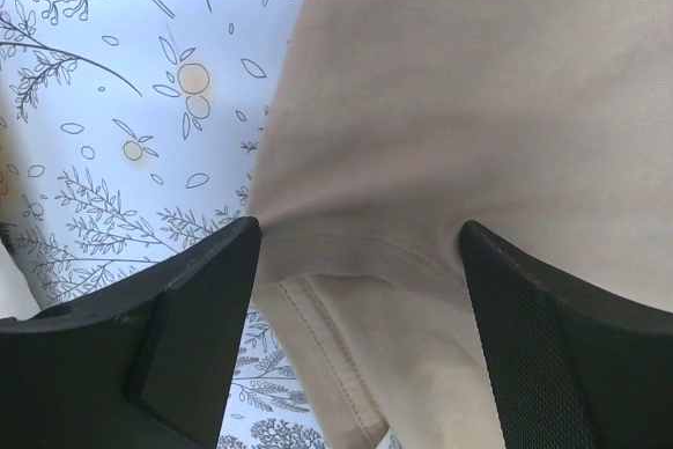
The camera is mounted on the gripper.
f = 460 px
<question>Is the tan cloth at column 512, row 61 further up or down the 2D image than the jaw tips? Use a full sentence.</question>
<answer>In the 2D image, the tan cloth at column 512, row 61 appears further up.</answer>
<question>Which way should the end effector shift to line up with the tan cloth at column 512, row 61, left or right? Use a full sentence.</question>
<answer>To reach the tan cloth at column 512, row 61, the hand has to go right.</answer>
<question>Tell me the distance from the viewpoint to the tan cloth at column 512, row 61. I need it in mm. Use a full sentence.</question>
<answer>The tan cloth at column 512, row 61 is at a depth of 134 mm.</answer>
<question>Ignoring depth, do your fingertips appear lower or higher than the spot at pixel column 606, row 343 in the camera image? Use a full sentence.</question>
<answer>In the camera image, the fingertips appear higher than the spot at pixel column 606, row 343.</answer>
